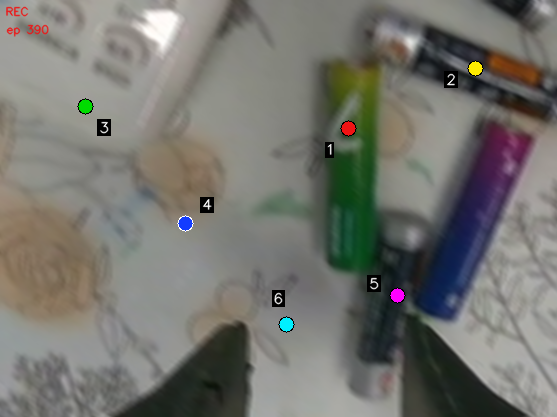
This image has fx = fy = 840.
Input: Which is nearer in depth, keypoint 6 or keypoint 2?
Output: It looks like keypoint 2 is nearer.
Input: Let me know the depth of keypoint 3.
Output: Approximately 0.152 m.
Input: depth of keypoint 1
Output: I'd say 0.162 m.
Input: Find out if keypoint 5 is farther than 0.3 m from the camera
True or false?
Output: False.
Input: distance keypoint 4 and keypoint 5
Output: approx 0.048 m
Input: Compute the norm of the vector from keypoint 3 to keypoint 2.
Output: Best guess: 0.072 m.
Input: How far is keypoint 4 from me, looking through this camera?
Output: 0.182 m.
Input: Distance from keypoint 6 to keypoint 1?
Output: Around 0.051 m, point to point.
